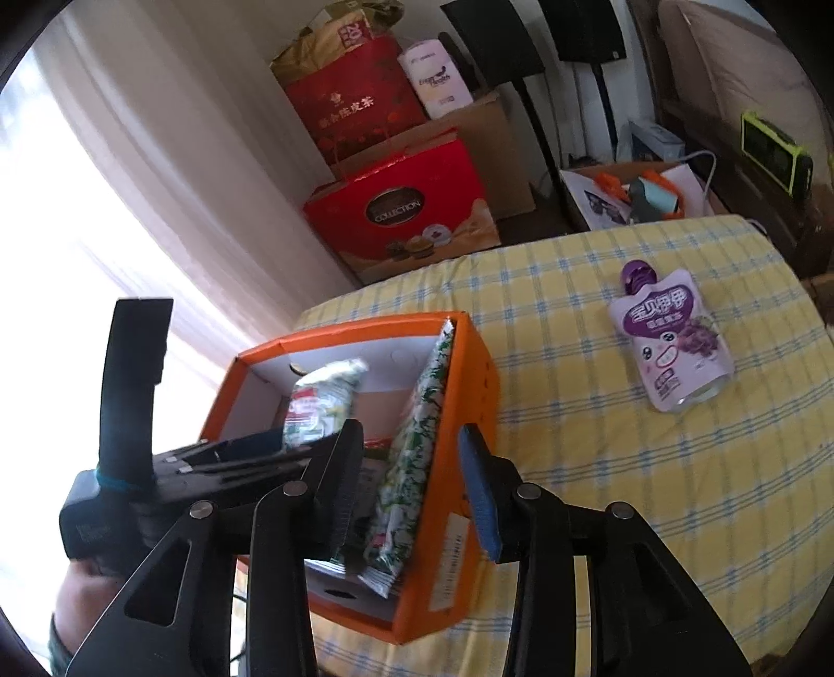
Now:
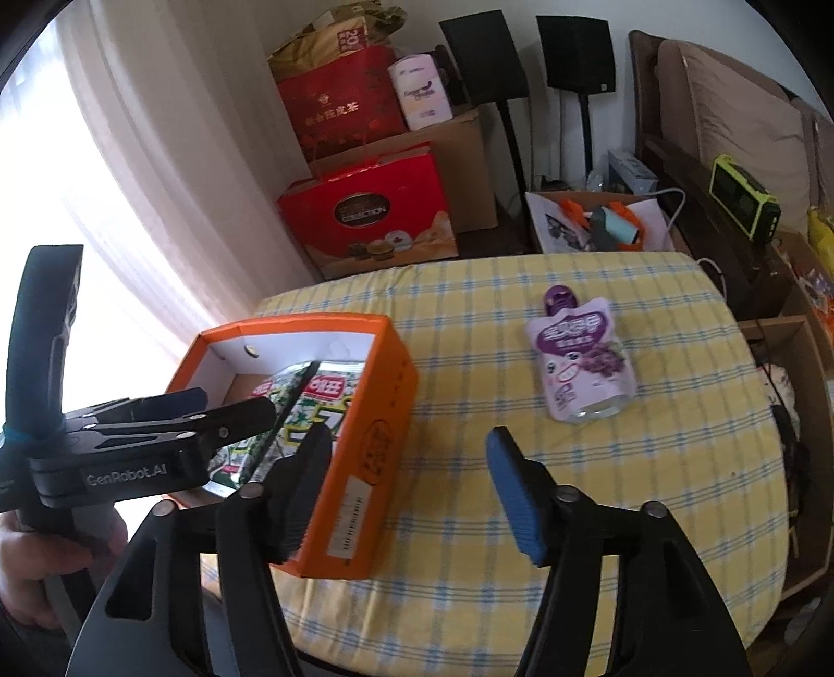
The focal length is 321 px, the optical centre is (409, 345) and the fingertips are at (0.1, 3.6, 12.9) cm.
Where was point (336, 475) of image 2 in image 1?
[435, 511]
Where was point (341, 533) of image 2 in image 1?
[442, 582]
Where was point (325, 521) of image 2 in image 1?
[426, 572]
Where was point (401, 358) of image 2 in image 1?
[484, 359]
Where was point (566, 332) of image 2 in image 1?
[654, 311]
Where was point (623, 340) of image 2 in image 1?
[710, 313]
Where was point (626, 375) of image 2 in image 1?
[723, 352]
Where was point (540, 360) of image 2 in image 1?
[632, 345]
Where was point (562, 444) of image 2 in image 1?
[667, 437]
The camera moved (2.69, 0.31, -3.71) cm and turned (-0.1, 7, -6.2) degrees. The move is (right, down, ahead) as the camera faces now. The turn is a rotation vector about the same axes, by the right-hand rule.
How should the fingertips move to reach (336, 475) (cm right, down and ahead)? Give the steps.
In image 1: (435, 511)
Lens distortion: too large to triangulate
Estimated depth ≈ 15.6 cm
Right of the camera ≈ -3.8 cm
Down from the camera ≈ 6.8 cm
Offset = (right, down, depth) − fingertips = (-3.8, 6.8, 15.6) − (0.1, 3.6, 12.9) = (-3.9, 3.2, 2.7) cm
Between the fingers? no
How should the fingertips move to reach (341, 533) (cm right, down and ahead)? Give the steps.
In image 1: (442, 582)
Lens distortion: too large to triangulate
Estimated depth ≈ 15.4 cm
Right of the camera ≈ -3.8 cm
Down from the camera ≈ 10.5 cm
Offset = (right, down, depth) − fingertips = (-3.8, 10.5, 15.4) − (0.1, 3.6, 12.9) = (-3.9, 6.9, 2.5) cm
Between the fingers? no
